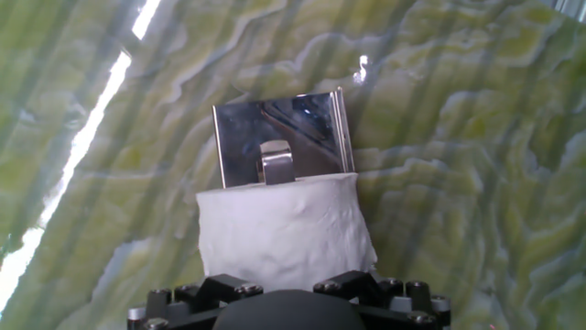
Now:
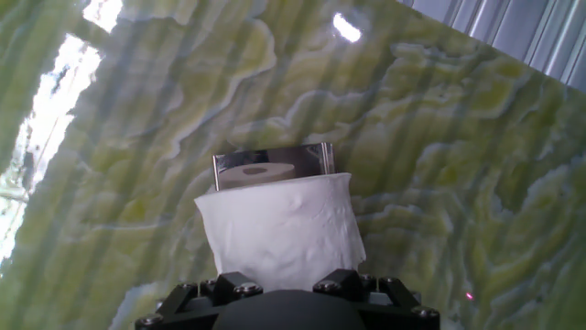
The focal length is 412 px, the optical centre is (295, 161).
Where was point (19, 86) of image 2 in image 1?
[17, 24]
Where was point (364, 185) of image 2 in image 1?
[382, 136]
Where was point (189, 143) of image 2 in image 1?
[192, 86]
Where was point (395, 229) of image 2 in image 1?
[417, 186]
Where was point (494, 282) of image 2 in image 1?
[533, 250]
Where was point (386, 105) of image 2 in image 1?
[406, 51]
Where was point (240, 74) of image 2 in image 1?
[248, 15]
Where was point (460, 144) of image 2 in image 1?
[487, 93]
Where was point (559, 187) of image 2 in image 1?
out of view
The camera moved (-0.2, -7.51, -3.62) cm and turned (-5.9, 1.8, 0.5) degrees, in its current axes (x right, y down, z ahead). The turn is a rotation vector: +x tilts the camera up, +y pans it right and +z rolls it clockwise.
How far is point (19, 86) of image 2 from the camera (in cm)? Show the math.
In image 1: (17, 24)
Lens distortion: small
Without the rotation = (17, 24) rotated by (5.9, -1.8, -0.5) degrees = (-16, -26)
Shift in y = -26 − 86 = -112 px
Pixels from centre = -26 − 161 = -187 px
Depth = (focal length × move down − pixels from centre × move ahead) / shift = (412 × (-7.51) − (-187) × (-3.62)) / (-112) = (-3094.12 − 676.94) / (-112) = -3771.06 / (-112) = 33.7 cm
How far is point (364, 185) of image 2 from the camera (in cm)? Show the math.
In image 1: (382, 136)
Lens distortion: small
Without the rotation = (382, 136) rotated by (5.9, -1.8, -0.5) degrees = (369, 93)
Shift in y = 93 − 185 = -92 px
Pixels from centre = 93 − 161 = -68 px
Depth = (focal length × move down − pixels from centre × move ahead) / shift = (412 × (-7.51) − (-68) × (-3.62)) / (-92) = (-3094.12 − 246.16) / (-92) = -3340.28 / (-92) = 36.3 cm
